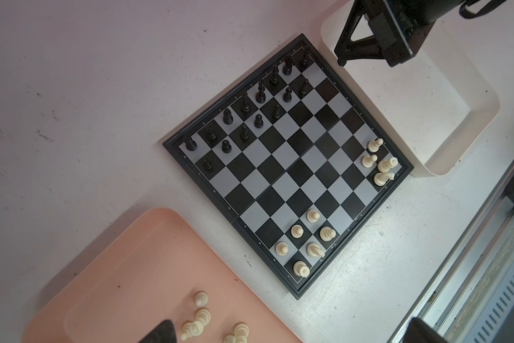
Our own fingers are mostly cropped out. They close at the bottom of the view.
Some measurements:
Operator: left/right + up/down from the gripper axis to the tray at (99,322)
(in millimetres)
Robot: left: 218 mm, down: 148 mm
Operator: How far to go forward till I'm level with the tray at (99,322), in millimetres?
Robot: 124 mm
